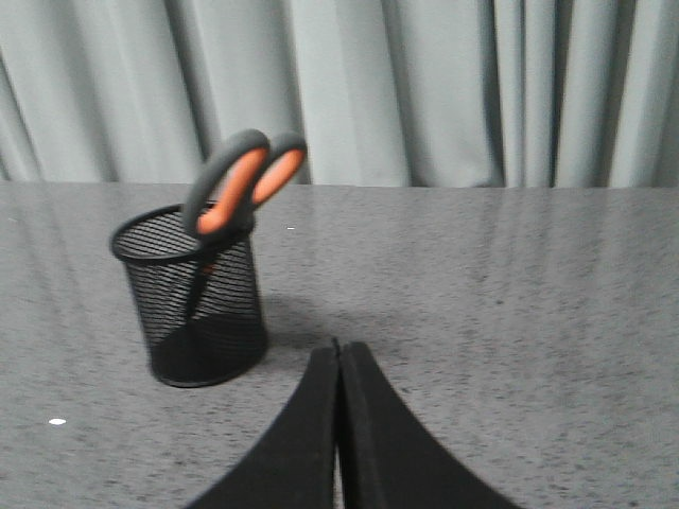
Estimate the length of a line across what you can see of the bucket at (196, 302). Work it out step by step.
True size ≈ 7.4 cm
Edges: (135, 301), (256, 288)
Size in pixels = √((256 - 135)² + (301 - 288)²) = 122 px
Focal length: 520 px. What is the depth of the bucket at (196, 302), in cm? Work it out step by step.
Distance = focal length · true size / size in pixels = 520 · 7.4 / 122 = 31.5 cm
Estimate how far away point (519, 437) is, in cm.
27.8
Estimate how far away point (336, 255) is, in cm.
49.3
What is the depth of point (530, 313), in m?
0.379
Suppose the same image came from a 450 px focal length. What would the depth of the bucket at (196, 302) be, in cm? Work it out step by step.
Distance = focal length · true size / size in pixels = 450 · 7.4 / 122 = 27.3 cm
